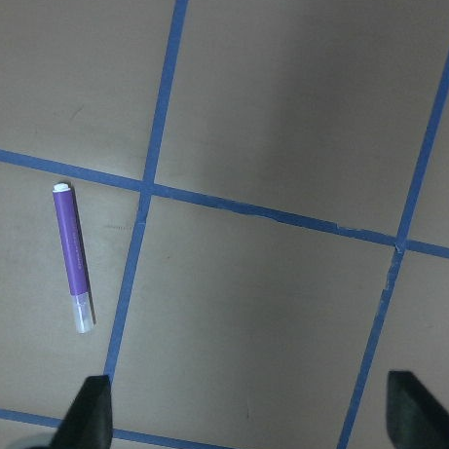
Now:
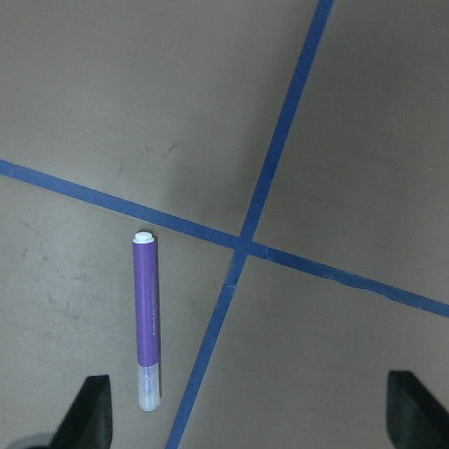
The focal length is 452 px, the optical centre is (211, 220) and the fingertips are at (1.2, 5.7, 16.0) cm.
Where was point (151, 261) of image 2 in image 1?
[69, 207]
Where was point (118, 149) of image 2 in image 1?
[32, 117]
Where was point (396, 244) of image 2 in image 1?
[276, 175]
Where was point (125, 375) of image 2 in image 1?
[62, 305]
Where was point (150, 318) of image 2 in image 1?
[75, 255]
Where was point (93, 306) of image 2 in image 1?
[29, 250]
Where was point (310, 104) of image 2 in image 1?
[186, 63]
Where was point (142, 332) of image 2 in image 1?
[70, 268]
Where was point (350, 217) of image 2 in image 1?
[233, 155]
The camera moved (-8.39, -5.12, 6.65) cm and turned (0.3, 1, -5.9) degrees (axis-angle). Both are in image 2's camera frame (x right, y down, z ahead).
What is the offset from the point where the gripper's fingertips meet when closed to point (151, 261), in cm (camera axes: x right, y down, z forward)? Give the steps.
Same point in image 1: (69, 207)
Lens distortion: small
Corrected for the turn = (69, 207) rotated by (-0.3, -1, 5.9) degrees = (62, 194)
Shift in x = 62 - 151 = -89 px
Pixels from centre = 62 - 211 = -149 px
Depth = (focal length * move right - pixels from centre * move ahead) / shift = (452 * (-8.39) - (-149) * 6.65) / (-89) = (-3792.28 - (-990.85)) / (-89) = -2801.43 / (-89) = 31.5 cm
Right of the camera = (x - centre x) * depth / focal length = (151 - 211) * 31.5 / 452 = -4.2 cm
Down from the camera = (y - centre y) * depth / focal length = (261 - 220) * 31.5 / 452 = 2.9 cm
From the fingertips = (right, down, depth) - fingertips = (-4.2, 2.9, 31.5) - (1.2, 5.7, 16.0) = (-5.4, -2.8, 15.5) cm
Is that point where the fingertips would close? no
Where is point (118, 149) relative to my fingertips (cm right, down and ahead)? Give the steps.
Same point in image 1: (32, 117)
Lens distortion: small
Corrected for the turn = (32, 117) rotated by (-0.3, -1, 5.9) degrees = (35, 100)
Shift in x = 35 - 118 = -83 px
Pixels from centre = 35 - 211 = -176 px
Depth = (focal length * move right - pixels from centre * move ahead) / shift = (452 * (-8.39) - (-176) * 6.65) / (-83) = (-3792.28 - (-1170.4)) / (-83) = -2621.88 / (-83) = 31.6 cm
Right of the camera = (x - centre x) * depth / focal length = (118 - 211) * 31.6 / 452 = -6.5 cm
Down from the camera = (y - centre y) * depth / focal length = (149 - 220) * 31.6 / 452 = -5.0 cm
From the fingertips = (right, down, depth) - fingertips = (-6.5, -5.0, 31.6) - (1.2, 5.7, 16.0) = (-7.7, -10.7, 15.6) cm
Is that point where the fingertips would close? no
